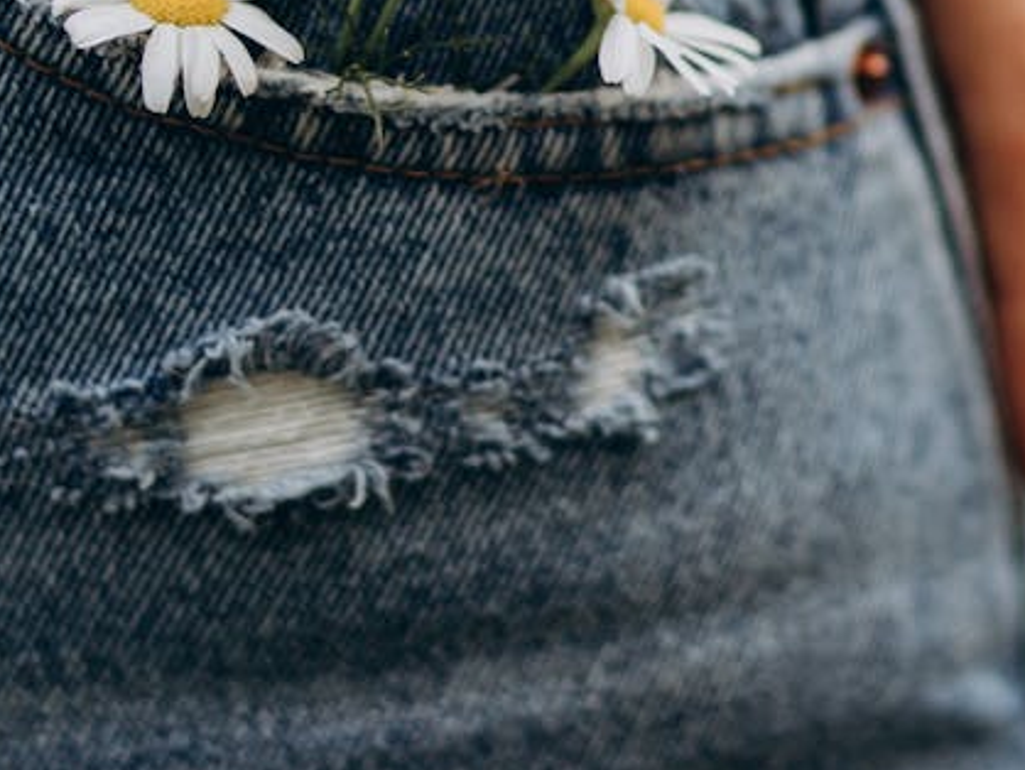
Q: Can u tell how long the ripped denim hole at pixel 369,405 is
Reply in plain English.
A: The longest visible dimension of the ripped denim hole at pixel 369,405 is 3.3 in.
